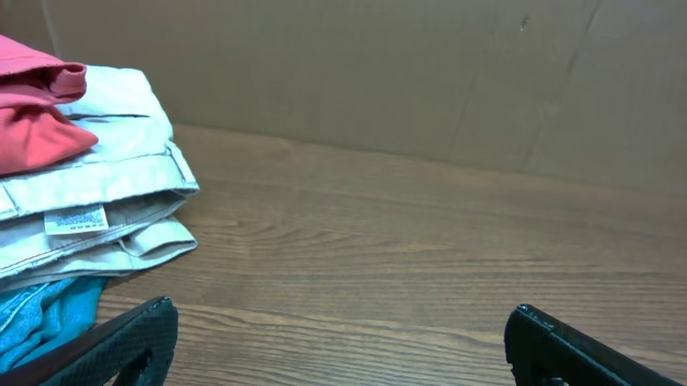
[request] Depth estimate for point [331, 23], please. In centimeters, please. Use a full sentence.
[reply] The range from the camera to point [331, 23] is 51.9 cm.
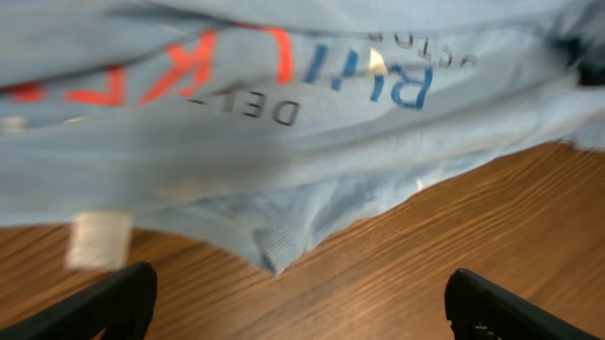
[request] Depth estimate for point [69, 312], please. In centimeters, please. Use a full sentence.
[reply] The range from the camera to point [69, 312] is 6.2 cm.
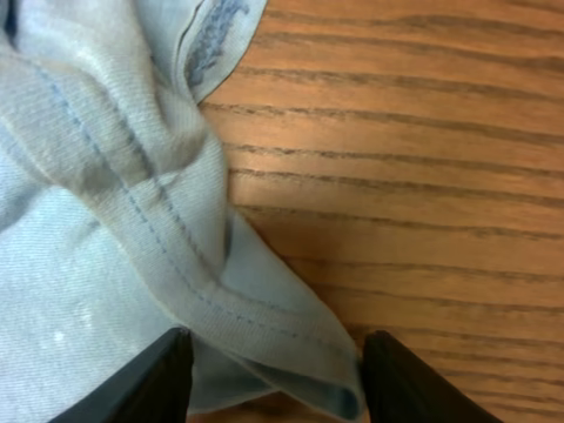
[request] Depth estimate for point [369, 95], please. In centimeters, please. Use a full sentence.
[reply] The range from the camera to point [369, 95] is 11.1 cm.
